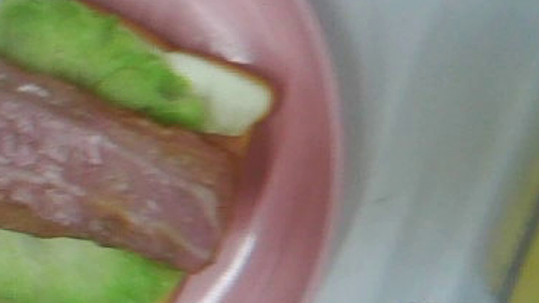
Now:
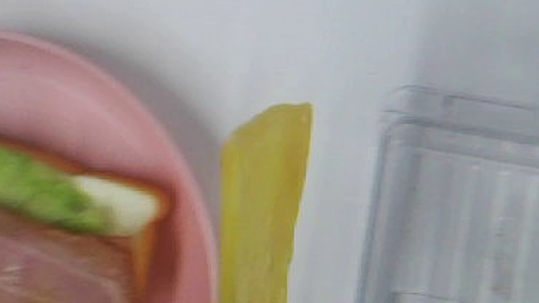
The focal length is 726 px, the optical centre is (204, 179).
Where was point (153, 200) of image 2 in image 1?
[262, 94]
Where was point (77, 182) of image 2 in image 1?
[173, 62]
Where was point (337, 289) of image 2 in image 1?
[453, 217]
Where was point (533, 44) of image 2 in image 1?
out of view
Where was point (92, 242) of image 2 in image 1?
[187, 137]
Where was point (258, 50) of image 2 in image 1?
out of view
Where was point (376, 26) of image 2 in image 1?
out of view
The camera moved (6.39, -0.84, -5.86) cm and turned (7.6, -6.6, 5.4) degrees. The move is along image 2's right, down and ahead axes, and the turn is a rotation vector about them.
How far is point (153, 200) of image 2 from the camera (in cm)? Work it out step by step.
In image 1: (262, 94)
Lens distortion: small
Without the rotation = (262, 94) rotated by (-7.6, 6.6, -5.4) degrees = (343, 181)
Disparity in x = 343 − 153 = 190 px
Pixels from centre = 343 − 204 = 139 px
Depth = (focal length × move right − pixels from centre × move ahead) / disparity = (726 × 6.39 − 139 × (-5.86)) / 190 = (4639.14 − (-814.54)) / 190 = 5453.68 / 190 = 28.7 cm
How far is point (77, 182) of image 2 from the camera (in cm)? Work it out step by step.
In image 1: (173, 62)
Lens distortion: small
Without the rotation = (173, 62) rotated by (-7.6, 6.6, -5.4) degrees = (250, 159)
Disparity in x = 250 − 77 = 173 px
Pixels from centre = 250 − 204 = 46 px
Depth = (focal length × move right − pixels from centre × move ahead) / disparity = (726 × 6.39 − 46 × (-5.86)) / 173 = (4639.14 − (-269.56)) / 173 = 4908.7 / 173 = 28.4 cm
